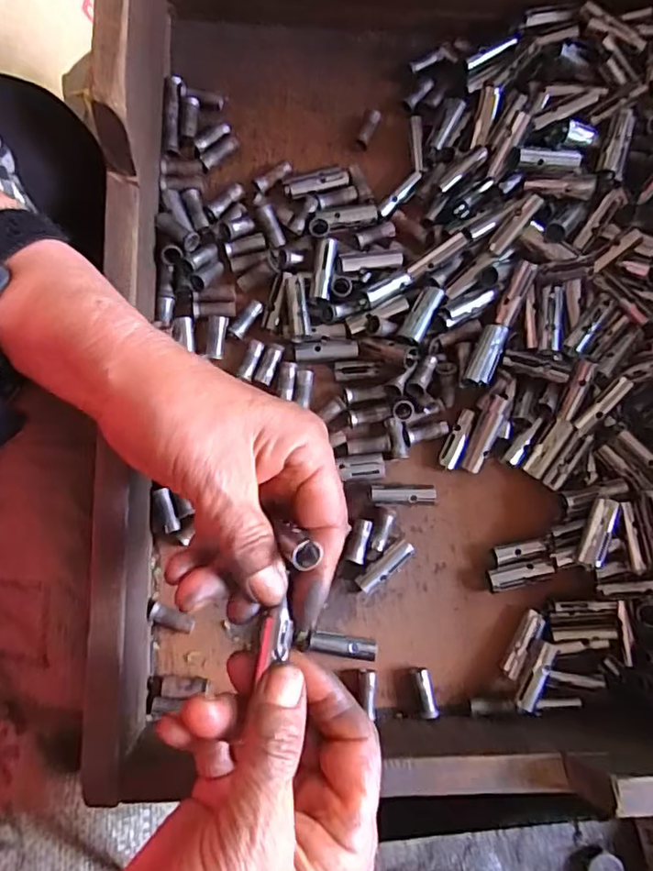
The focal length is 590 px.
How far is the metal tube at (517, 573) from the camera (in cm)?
33.1
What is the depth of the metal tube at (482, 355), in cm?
32.8
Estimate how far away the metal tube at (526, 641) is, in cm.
32.7
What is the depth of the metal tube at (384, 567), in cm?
33.0
